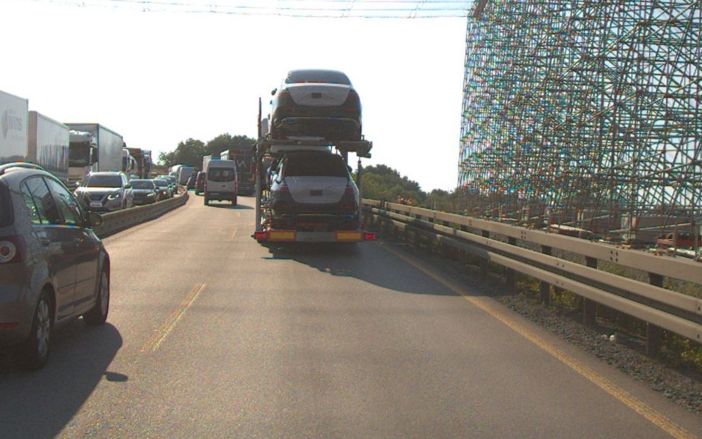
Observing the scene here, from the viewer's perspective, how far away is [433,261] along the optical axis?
20.0 metres

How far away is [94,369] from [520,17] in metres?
49.0

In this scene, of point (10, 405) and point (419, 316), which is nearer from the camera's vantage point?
point (10, 405)

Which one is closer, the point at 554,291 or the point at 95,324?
the point at 95,324

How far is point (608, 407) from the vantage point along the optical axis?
23.3 ft

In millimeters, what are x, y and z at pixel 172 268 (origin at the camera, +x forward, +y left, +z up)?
(17476, 3061, -799)

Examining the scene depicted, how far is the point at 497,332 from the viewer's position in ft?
34.8

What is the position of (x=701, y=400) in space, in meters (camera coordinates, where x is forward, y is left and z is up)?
(7.46, -2.52, -1.24)

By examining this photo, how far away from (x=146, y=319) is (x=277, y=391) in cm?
391

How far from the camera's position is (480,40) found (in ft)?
247

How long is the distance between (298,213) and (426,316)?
357 inches

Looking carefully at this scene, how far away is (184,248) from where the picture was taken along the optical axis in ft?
73.2

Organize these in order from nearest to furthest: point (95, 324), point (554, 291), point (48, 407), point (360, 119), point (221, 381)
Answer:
point (48, 407) < point (221, 381) < point (95, 324) < point (554, 291) < point (360, 119)

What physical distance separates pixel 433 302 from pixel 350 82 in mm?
8680

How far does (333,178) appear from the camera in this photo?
2072cm

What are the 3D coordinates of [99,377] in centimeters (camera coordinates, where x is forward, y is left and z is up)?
(792, 195, -117)

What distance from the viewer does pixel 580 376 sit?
8.17 meters

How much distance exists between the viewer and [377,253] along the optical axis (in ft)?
69.2

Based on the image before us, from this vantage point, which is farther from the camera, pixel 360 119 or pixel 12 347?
pixel 360 119

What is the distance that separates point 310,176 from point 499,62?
43.5m

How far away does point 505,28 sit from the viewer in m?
62.1

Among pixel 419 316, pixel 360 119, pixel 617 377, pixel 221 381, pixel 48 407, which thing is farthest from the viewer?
pixel 360 119

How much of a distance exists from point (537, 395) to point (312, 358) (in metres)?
2.14
